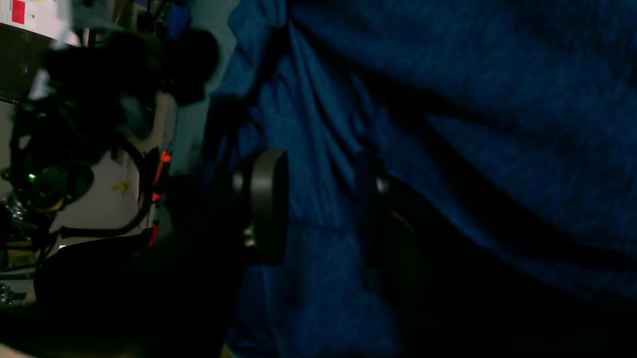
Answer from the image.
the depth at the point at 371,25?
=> 144 mm
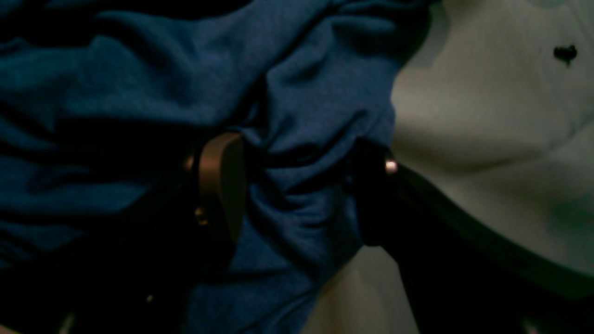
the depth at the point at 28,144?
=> 103 mm
